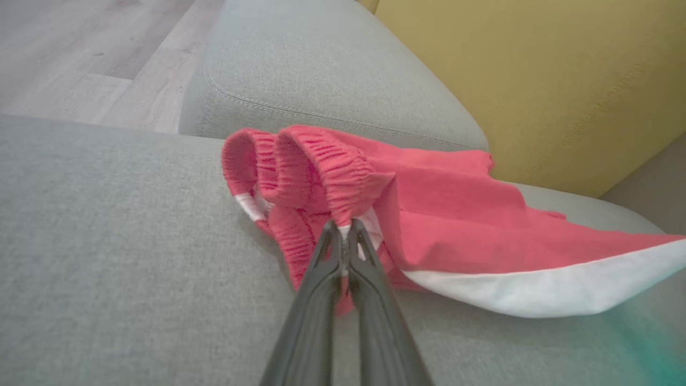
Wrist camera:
the surface at 442,115/the surface at 58,147 farther from lens - The surface at 442,115.
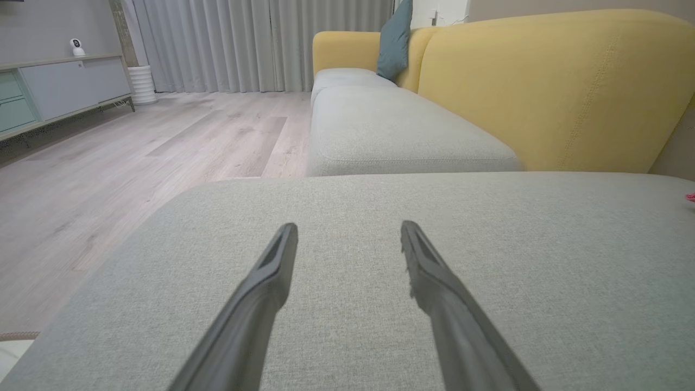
the pillow located at 396,38/the surface at 222,31 farther from lens - The surface at 222,31.
